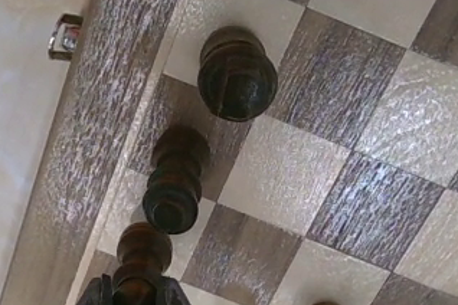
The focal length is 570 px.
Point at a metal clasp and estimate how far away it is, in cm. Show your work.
Location: (64, 36)
Edge pixels: (58, 59), (70, 13)
Span in the image = √((70 - 58)² + (59 - 13)²) = 48 px
Physical span ≈ 1.4 cm
Distance from the camera = focal length · physical span / span in the image = 570 · 1.4 / 48 = 16.6 cm
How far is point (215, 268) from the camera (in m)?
0.184
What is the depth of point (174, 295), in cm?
12.8
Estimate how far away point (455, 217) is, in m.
0.167
